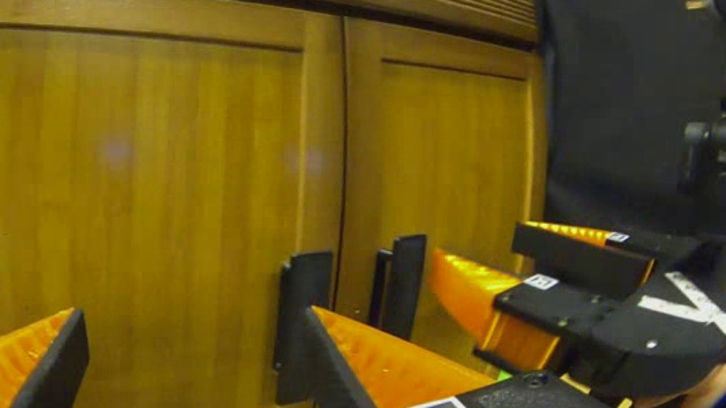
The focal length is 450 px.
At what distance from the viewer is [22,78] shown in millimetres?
172

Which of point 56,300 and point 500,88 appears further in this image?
point 500,88

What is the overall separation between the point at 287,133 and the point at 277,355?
0.566 feet

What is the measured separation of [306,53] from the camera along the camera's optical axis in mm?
276

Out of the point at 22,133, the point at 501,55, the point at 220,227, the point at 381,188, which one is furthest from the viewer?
the point at 501,55

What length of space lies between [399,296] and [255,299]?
3.87 inches

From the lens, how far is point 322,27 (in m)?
0.28

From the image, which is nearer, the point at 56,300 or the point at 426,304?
the point at 56,300

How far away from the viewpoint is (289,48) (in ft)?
0.88

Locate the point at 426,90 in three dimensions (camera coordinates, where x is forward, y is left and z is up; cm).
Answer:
(34.6, -5.5, 10.0)

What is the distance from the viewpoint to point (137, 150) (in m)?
0.22

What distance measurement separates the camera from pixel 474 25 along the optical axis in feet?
1.23

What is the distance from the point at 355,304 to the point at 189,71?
0.736 feet

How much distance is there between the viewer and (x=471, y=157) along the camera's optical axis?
38.8 cm

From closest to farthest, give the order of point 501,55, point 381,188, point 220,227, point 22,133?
point 22,133, point 220,227, point 381,188, point 501,55

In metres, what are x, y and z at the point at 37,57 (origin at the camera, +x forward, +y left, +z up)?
(0.175, 0.174, 0.087)

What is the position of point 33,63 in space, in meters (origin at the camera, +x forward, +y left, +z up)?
(0.174, 0.175, 0.083)

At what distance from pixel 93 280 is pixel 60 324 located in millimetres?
105

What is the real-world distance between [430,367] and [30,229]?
0.21 meters

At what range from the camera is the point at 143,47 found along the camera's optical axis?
8.31 inches

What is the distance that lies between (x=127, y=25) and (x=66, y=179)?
110 millimetres

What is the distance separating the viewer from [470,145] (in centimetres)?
38.5

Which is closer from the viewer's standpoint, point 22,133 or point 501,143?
point 22,133
